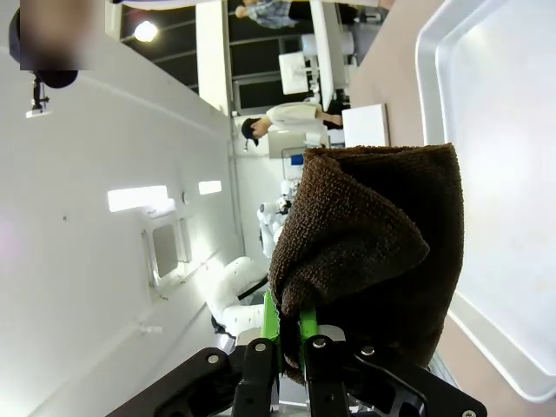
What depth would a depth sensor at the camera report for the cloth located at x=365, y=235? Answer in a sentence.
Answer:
In this image, the depth of the cloth located at x=365, y=235 is roughly 117 mm.
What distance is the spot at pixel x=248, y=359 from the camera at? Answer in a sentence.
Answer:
The depth of the spot at pixel x=248, y=359 is 94 mm.
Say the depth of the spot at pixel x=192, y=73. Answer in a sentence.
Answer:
The distance from the camera to the spot at pixel x=192, y=73 is 5054 mm.
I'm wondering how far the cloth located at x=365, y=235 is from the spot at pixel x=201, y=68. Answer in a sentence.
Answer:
In the real scene, the spot at pixel x=201, y=68 and the cloth located at x=365, y=235 are separated by 5728 mm, point to point.
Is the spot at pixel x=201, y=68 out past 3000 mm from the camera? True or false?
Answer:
true
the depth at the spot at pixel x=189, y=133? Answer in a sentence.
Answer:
In camera coordinates, the spot at pixel x=189, y=133 has a depth of 3907 mm.
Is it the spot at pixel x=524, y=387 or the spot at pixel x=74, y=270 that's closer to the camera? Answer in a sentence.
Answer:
Measured from the camera, the closer of the spot at pixel x=524, y=387 and the spot at pixel x=74, y=270 is the spot at pixel x=524, y=387.
